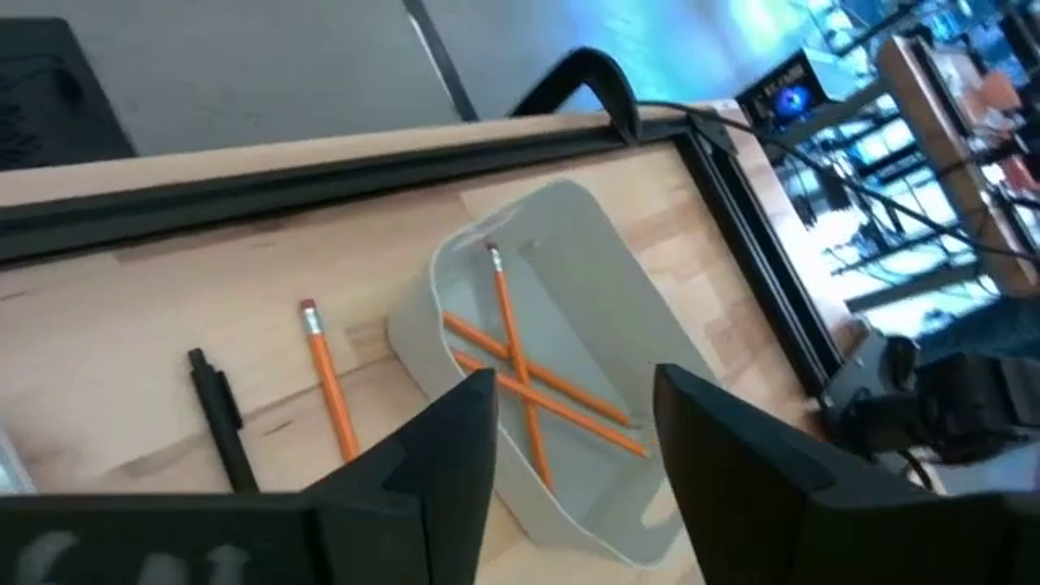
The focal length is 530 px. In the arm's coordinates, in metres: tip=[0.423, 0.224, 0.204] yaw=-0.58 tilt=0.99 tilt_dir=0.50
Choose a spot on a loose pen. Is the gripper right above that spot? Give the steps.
Loose pen: pixel (220, 426)
Spot straight below the gripper: (307, 493)
Error right in the image ~ -0.045 m
Error up in the image ~ 0.025 m
Image right, in the arm's axes = (cos(yaw), sin(yaw)) = (cos(-0.58), sin(-0.58)) = (0.836, -0.548)
Image up, in the arm's axes = (-sin(yaw), cos(yaw)) = (0.548, 0.836)
Move = error right * image right + error up * image up = -0.045 * (0.836, -0.548) + 0.025 * (0.548, 0.836) = (-0.024, 0.046) m
New position = tip + move = (0.423, 0.224) + (-0.024, 0.046) = (0.399, 0.270) m
Distance to move = sqrt((-0.024)**2 + 0.046**2) = 0.052 m
Lined up (within 0.02 m)? 0.052 >= 0.02, so no
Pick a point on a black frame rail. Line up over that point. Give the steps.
Black frame rail: pixel (325, 179)
Spot straight below the gripper: (307, 493)
Error right in the image ~ -0.027 m (as if seen from straight overhead; perspective puts the point's pixel right of the landing spot)
Error up in the image ~ 0.165 m
Image right, in the arm's axes = (cos(yaw), sin(yaw)) = (cos(-0.58), sin(-0.58)) = (0.836, -0.548)
Image up, in the arm's axes = (-sin(yaw), cos(yaw)) = (0.548, 0.836)
Move = error right * image right + error up * image up = -0.027 * (0.836, -0.548) + 0.165 * (0.548, 0.836) = (0.068, 0.153) m
New position = tip + move = (0.423, 0.224) + (0.068, 0.153) = (0.491, 0.377) m
Distance to move = sqrt(0.068**2 + 0.153**2) = 0.167 m
Lined up before moving (within 0.02 m)? 0.167 >= 0.02, so no
